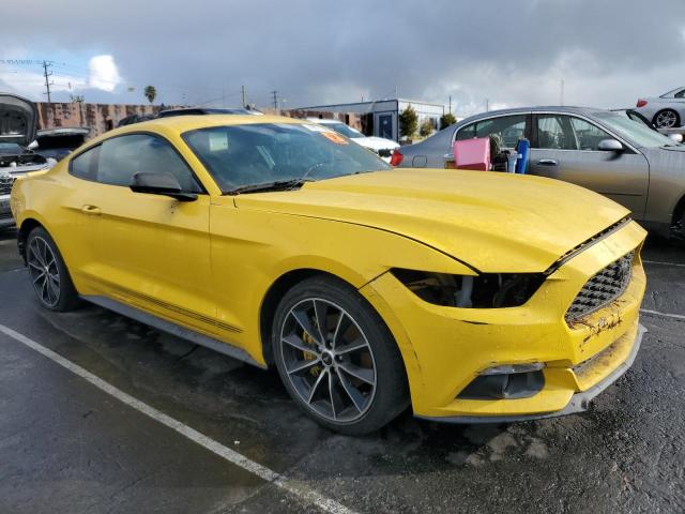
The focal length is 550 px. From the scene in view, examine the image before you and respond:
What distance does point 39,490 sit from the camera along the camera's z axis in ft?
7.62

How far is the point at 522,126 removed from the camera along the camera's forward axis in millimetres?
6336

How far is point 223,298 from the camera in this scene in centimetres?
290

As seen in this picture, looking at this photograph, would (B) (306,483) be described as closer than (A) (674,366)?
Yes

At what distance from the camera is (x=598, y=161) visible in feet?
19.1

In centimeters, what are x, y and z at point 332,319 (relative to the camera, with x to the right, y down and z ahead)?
(-5, 29, 254)

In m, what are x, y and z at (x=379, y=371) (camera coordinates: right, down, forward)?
(0.16, 0.49, 2.34)

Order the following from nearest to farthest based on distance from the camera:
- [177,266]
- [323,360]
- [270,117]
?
1. [323,360]
2. [177,266]
3. [270,117]

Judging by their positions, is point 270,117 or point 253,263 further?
point 270,117

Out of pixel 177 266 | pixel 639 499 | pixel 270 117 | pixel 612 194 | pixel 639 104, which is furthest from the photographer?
pixel 639 104

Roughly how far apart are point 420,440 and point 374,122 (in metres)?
42.8

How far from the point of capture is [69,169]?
4.35 meters

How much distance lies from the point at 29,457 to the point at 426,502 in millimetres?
1842

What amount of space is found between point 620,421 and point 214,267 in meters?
2.17

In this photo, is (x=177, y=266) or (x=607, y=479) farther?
(x=177, y=266)

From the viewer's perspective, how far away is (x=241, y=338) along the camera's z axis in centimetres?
288

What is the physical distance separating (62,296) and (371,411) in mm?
3083

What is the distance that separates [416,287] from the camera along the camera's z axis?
7.23 feet

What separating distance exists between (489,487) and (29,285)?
4.97m

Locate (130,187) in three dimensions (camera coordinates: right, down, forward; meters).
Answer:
(-1.32, -0.43, 3.40)

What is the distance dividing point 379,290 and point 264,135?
1757mm

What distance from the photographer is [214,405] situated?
2.98m

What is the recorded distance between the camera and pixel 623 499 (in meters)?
2.13
